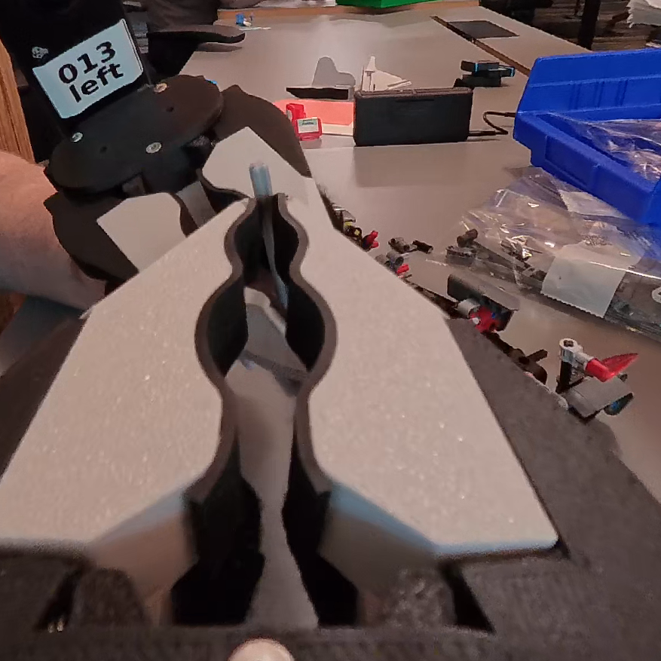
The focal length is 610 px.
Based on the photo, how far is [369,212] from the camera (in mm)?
531

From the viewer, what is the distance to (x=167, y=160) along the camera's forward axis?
211 mm

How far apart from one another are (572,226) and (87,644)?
0.46 metres

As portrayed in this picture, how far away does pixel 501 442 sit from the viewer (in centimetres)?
8.0

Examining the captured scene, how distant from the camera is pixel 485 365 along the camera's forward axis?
0.09 meters

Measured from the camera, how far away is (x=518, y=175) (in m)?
0.59

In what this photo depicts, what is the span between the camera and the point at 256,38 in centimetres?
130.1

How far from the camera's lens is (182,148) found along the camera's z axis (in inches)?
8.30

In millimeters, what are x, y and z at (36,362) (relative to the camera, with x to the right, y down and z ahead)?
(-42, 4, 83)

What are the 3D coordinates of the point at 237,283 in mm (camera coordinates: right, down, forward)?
(-16, -9, 102)

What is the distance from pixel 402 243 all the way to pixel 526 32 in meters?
1.05

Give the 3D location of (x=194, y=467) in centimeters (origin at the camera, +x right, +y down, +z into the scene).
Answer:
(-1.6, 1.5, 7.2)

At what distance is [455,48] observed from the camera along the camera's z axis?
1.15 metres

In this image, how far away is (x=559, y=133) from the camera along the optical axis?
0.54 m

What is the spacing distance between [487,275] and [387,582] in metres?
0.39
